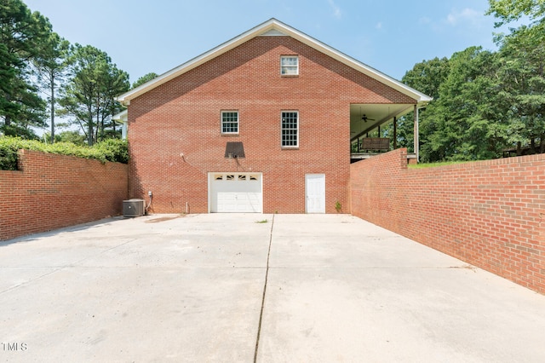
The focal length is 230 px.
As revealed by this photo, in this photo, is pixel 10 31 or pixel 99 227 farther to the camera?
pixel 10 31

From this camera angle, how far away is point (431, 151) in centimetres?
2873

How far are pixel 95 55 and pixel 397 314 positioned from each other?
4338 cm

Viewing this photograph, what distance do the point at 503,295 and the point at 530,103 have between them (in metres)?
25.4

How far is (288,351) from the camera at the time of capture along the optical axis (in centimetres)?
216

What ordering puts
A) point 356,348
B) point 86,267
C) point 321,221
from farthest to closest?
point 321,221 > point 86,267 > point 356,348

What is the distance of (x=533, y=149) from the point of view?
21406 millimetres

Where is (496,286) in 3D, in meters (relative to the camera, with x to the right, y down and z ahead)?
(3.41, 1.60, 3.48)

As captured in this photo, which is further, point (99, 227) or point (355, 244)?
point (99, 227)

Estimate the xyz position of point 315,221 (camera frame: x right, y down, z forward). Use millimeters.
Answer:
(1925, 1773, 10242)

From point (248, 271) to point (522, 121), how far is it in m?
27.8

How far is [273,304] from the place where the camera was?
2988 millimetres

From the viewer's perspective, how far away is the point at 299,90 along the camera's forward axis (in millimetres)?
12930

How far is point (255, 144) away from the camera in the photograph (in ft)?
42.0

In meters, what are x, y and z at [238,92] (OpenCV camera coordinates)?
(-1.91, -5.04, 12.97)

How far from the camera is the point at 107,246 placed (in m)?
5.88

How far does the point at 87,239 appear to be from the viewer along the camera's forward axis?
6.67 metres

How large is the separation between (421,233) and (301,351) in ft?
17.8

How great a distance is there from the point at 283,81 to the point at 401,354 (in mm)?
13111

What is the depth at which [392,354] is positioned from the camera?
2102 mm

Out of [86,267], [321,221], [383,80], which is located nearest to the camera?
[86,267]

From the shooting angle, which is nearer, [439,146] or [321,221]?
[321,221]

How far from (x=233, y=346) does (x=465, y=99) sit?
1239 inches
